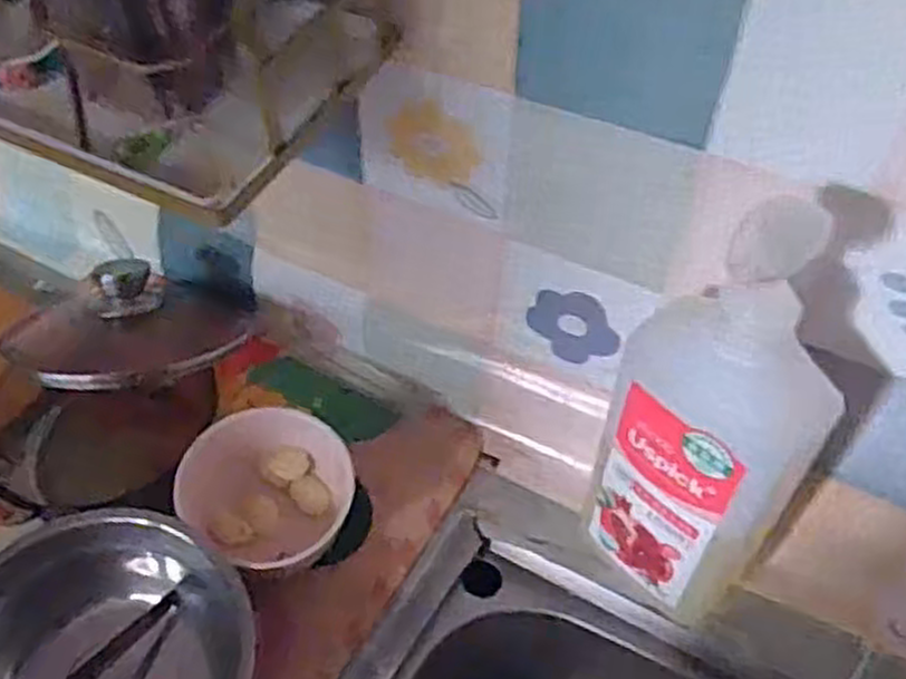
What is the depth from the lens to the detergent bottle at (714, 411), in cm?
46.3
